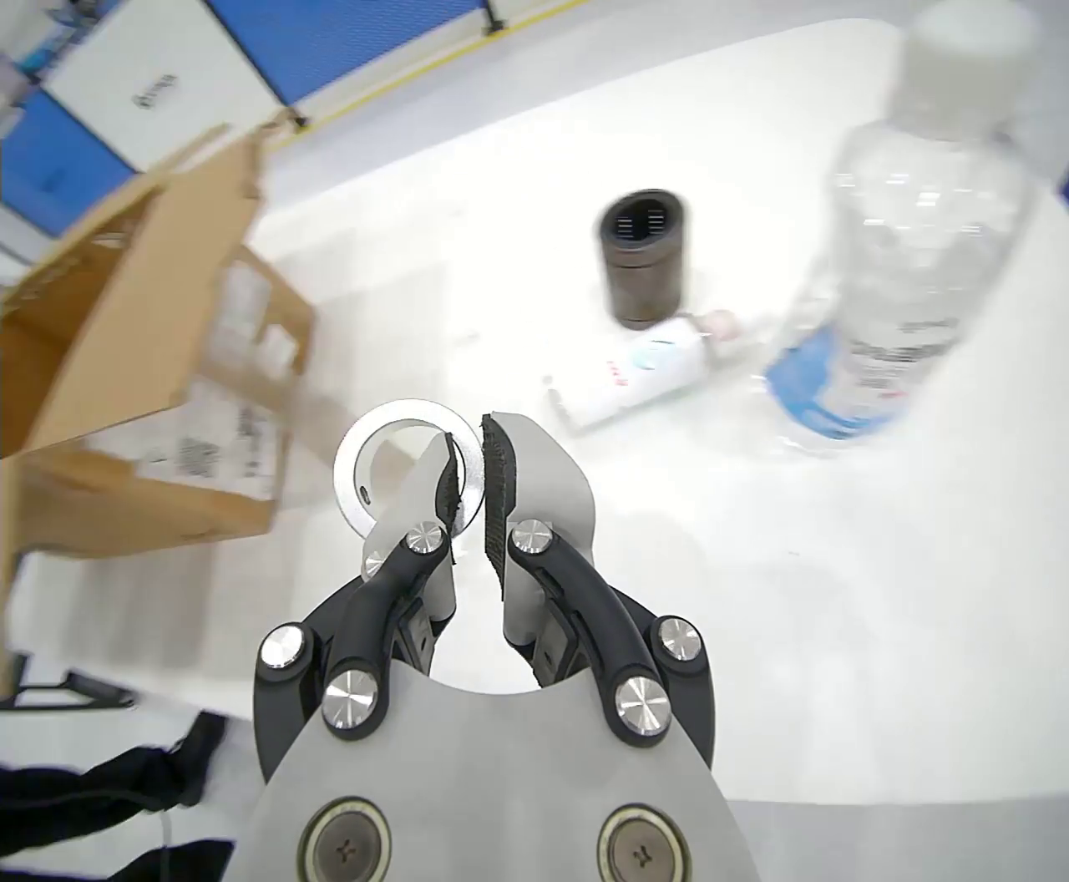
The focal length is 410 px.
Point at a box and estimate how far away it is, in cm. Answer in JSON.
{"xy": [154, 350], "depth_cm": 18.5}
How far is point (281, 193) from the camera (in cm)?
230.7
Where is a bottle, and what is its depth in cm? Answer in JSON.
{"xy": [681, 350], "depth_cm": 22.3}
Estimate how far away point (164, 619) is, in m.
0.338
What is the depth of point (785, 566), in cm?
19.4
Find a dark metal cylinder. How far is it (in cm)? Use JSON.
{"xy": [636, 252], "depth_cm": 21.8}
